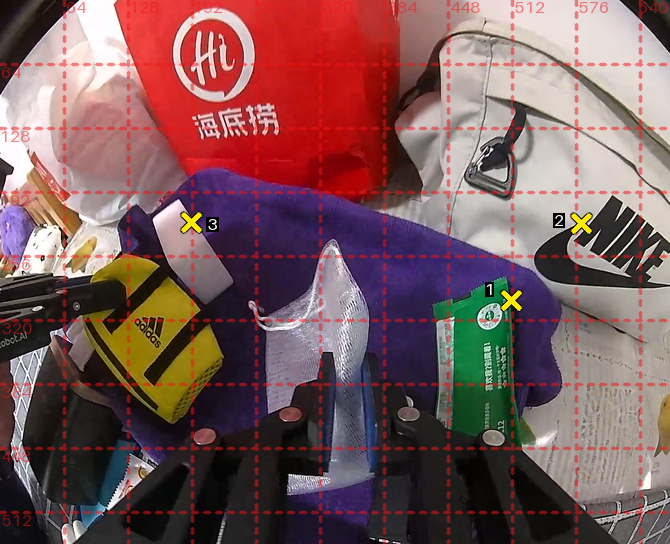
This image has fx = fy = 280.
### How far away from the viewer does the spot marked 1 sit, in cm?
13.9

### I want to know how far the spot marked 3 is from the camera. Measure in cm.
17.5

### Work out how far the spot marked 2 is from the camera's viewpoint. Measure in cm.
11.7

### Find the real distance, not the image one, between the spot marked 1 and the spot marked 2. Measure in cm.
7.1

